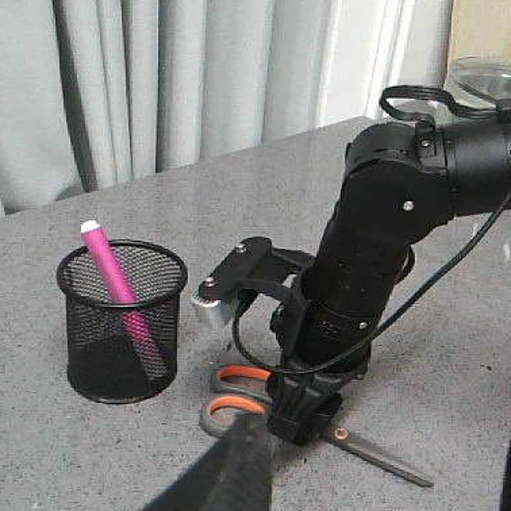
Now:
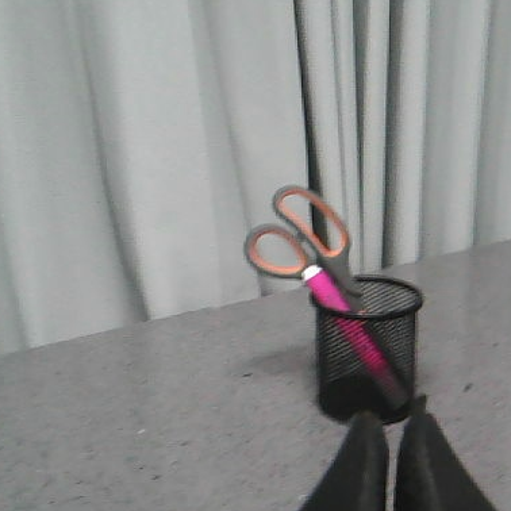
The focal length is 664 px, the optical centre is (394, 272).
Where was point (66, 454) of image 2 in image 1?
out of view
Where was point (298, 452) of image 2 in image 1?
[36, 444]
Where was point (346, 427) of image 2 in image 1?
[93, 408]
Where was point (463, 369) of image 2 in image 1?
hidden
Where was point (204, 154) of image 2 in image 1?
out of view
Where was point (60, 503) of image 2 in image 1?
out of view
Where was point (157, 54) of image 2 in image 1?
out of view
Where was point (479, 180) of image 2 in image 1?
[267, 73]
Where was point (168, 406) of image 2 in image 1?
out of view
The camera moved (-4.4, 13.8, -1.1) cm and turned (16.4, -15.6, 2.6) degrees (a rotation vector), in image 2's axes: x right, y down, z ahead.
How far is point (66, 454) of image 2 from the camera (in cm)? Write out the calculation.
Same point in image 1: out of view, so can't triangulate
Estimated depth ≈ 47.0 cm
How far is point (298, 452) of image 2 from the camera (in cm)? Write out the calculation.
Same point in image 1: (36, 444)
Lens distortion: small
Corrected for the turn = (36, 444) rotated by (-16.4, 15.6, -2.6) degrees = (229, 652)
Shift in y = 652 - 452 = 200 px
Pixels from centre = 652 - 272 = 380 px
Depth = (focal length · move down - pixels from centre · move ahead) / shift = (664 · 13.8 - 380 · (-1.1)) / 200 = (9163.2 - (-418)) / 200 = 9581.2 / 200 = 47.9 cm
